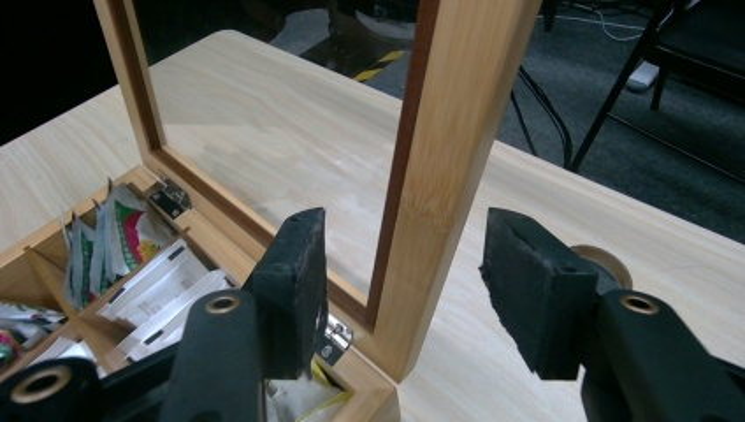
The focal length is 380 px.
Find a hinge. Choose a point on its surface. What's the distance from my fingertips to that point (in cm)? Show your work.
Where the fingertips would meet: at (401, 232), depth ≈ 11.2 cm
Hinge: at (338, 336), depth ≈ 17.8 cm
Ahead = object depth - fingertip depth = 17.8 - 11.2 = 6.6 cm
Right of the fingertips ≈ -2.4 cm
Down from the fingertips ≈ 5.2 cm
Distance = sqrt(ahead^2 + right^2 + down^2) = sqrt(6.6^2 + (-2.4)^2 + 5.2^2) = 8.7 cm
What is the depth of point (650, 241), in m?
0.279
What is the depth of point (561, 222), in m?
0.295
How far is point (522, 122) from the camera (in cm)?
130.2
